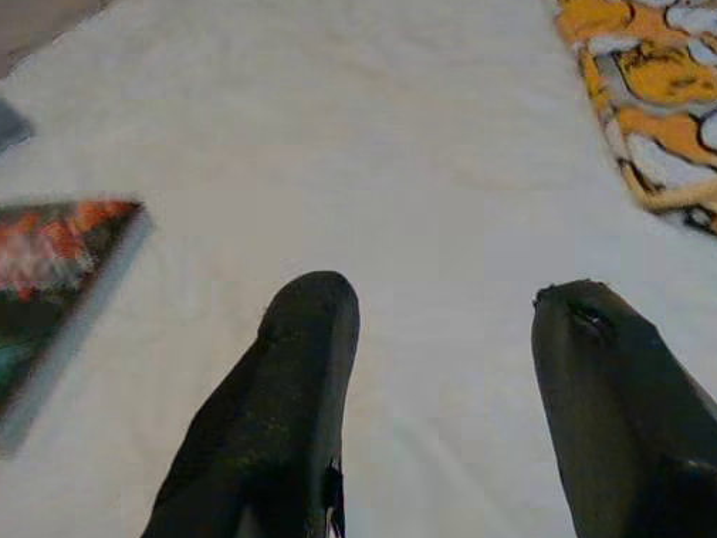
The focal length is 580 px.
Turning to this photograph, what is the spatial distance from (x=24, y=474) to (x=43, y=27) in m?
0.758

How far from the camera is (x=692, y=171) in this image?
43.3cm

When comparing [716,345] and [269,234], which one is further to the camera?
[269,234]

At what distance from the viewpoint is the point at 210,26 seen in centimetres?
82.6

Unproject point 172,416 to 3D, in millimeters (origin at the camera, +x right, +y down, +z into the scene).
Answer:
(-101, 81, 327)

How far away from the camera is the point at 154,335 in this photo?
0.371 m

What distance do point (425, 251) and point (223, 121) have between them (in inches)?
11.54

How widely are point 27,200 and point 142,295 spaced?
0.184 m

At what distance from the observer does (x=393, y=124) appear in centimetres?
55.8

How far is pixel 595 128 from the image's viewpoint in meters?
0.509

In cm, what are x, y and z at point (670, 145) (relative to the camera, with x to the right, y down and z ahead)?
(25.9, -10.2, 46.1)

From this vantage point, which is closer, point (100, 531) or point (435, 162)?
point (100, 531)

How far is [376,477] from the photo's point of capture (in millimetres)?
293

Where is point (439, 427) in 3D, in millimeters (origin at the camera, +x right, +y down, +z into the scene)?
(43, 85, 307)

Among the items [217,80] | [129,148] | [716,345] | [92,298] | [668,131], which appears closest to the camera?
[716,345]

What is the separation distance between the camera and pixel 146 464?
309 mm

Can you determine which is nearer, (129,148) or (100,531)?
(100,531)

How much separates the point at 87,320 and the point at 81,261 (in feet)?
0.157

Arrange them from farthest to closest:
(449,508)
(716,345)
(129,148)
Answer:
(129,148)
(716,345)
(449,508)

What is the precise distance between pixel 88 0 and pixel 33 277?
2.324 ft

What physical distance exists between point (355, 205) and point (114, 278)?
0.597 feet

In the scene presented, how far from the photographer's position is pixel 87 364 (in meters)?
0.358

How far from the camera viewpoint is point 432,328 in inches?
13.99
